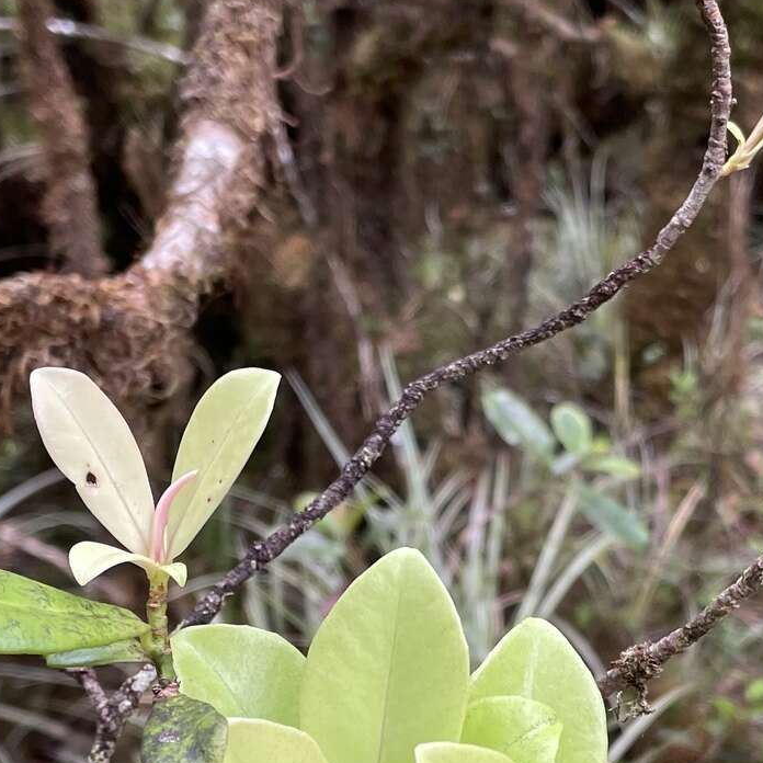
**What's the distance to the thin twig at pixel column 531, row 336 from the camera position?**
Approximately 31.7 centimetres

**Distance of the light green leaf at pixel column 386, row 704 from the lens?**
Approximately 29.6 centimetres

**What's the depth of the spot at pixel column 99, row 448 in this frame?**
Approximately 30.2 centimetres

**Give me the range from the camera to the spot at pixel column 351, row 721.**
Approximately 29.6 centimetres

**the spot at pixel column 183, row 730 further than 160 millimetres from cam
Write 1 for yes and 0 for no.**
1

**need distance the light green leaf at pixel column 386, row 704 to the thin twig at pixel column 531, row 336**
Approximately 8.6 centimetres

